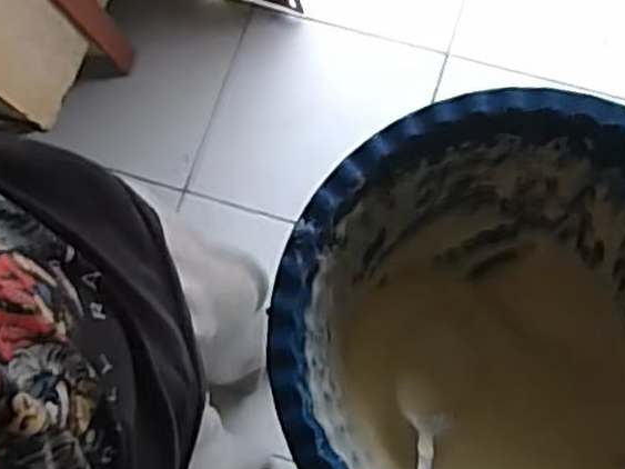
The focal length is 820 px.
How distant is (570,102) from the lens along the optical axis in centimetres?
38.5

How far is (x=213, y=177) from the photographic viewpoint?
1.56m

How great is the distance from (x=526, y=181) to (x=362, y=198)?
9.7cm

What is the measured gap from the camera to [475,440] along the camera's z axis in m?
0.42

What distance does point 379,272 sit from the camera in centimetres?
45.8

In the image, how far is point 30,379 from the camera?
0.38 metres

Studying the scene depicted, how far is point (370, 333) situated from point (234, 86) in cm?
124.0

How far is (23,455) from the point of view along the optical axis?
1.174 feet

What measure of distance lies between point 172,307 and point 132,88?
110.6cm

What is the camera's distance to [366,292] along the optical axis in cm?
44.4

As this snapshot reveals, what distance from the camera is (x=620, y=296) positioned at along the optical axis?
43.7cm

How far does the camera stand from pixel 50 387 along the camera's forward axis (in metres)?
0.39

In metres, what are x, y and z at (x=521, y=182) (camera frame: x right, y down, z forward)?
(0.115, -0.028, 0.442)

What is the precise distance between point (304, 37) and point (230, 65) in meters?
0.16

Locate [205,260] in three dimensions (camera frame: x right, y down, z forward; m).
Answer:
(-0.100, 0.025, 0.793)

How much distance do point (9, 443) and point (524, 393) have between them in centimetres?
25.3

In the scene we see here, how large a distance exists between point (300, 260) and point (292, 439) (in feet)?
0.27

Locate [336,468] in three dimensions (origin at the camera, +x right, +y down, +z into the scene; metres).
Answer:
(0.012, 0.107, 0.377)
